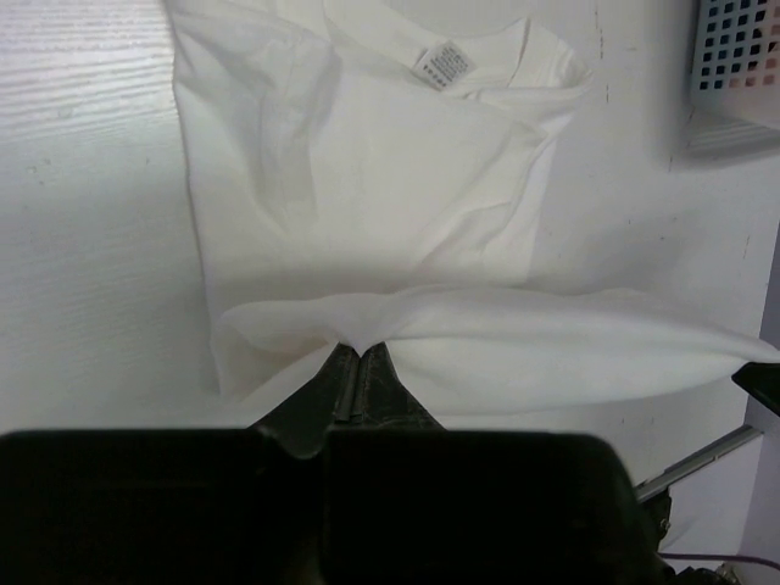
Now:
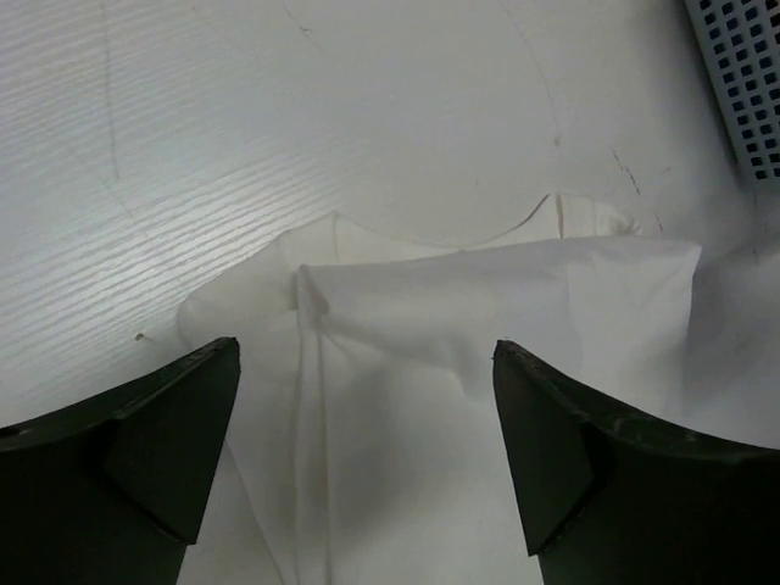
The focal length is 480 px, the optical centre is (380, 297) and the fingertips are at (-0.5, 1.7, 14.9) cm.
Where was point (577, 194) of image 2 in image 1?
[547, 27]
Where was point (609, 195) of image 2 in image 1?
[576, 42]
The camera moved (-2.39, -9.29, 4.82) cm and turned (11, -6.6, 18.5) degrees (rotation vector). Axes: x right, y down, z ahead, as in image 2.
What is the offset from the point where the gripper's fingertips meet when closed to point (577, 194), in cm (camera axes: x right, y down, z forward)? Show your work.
Same point in image 1: (547, 27)
Lens distortion: small
Without the rotation = (547, 27) rotated by (-11, 6.6, -18.5) degrees = (515, 86)
Shift in y = 86 − 194 = -108 px
Pixels from centre = 86 − 297 = -211 px
Depth = (focal length × move down − pixels from centre × move ahead) / shift = (480 × (-9.29) − (-211) × 4.82) / (-108) = (-4459.2 − (-1017.02)) / (-108) = -3442.18 / (-108) = 31.9 cm
Right of the camera = (x − centre x) × depth / focal length = (577 − 380) × 31.9 / 480 = 13.1 cm
Down from the camera = (y − centre y) × depth / focal length = (194 − 297) × 31.9 / 480 = -6.8 cm
Offset = (right, down, depth) − fingertips = (13.1, -6.8, 31.9) − (-0.5, 1.7, 14.9) = (13.6, -8.5, 17.0) cm
Is that point where the fingertips would close? no
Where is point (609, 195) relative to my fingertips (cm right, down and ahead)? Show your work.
Same point in image 1: (576, 42)
Lens distortion: small
Without the rotation = (576, 42) rotated by (-11, 6.6, -18.5) degrees = (547, 88)
Shift in y = 88 − 195 = -107 px
Pixels from centre = 88 − 297 = -209 px
Depth = (focal length × move down − pixels from centre × move ahead) / shift = (480 × (-9.29) − (-209) × 4.82) / (-107) = (-4459.2 − (-1007.38)) / (-107) = -3451.82 / (-107) = 32.3 cm
Right of the camera = (x − centre x) × depth / focal length = (609 − 380) × 32.3 / 480 = 15.4 cm
Down from the camera = (y − centre y) × depth / focal length = (195 − 297) × 32.3 / 480 = -6.9 cm
Offset = (right, down, depth) − fingertips = (15.4, -6.9, 32.3) − (-0.5, 1.7, 14.9) = (15.9, -8.6, 17.4) cm
Is that point where the fingertips would close? no
